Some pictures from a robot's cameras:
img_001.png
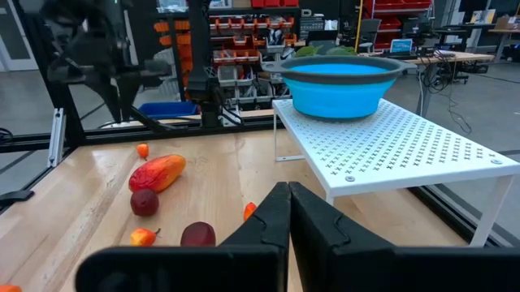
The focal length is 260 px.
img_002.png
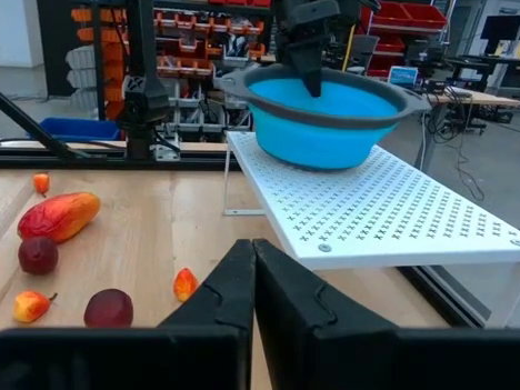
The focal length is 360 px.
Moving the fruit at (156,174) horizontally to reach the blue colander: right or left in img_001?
right
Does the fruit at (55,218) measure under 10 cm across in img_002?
yep
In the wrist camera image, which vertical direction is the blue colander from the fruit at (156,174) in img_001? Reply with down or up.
up
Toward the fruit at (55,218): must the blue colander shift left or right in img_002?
left
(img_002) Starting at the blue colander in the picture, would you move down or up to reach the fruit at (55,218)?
down
